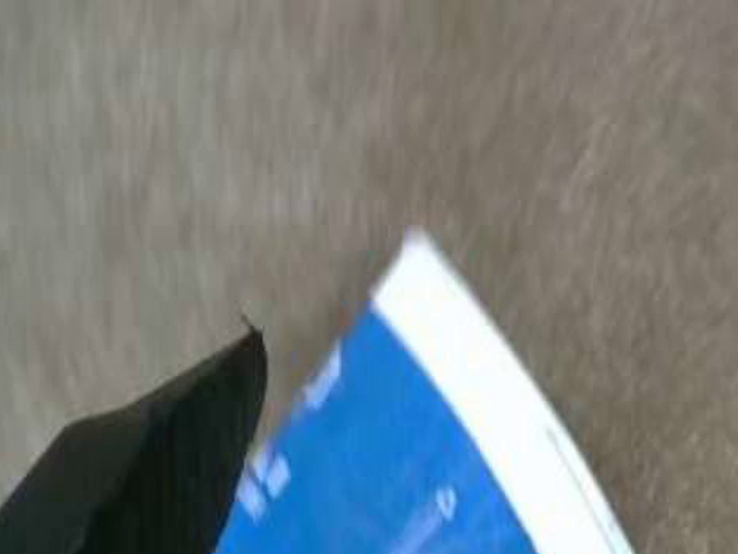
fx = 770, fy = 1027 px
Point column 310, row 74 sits 0.339m from the camera.
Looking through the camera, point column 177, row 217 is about 0.333m away.
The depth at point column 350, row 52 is 0.337m.
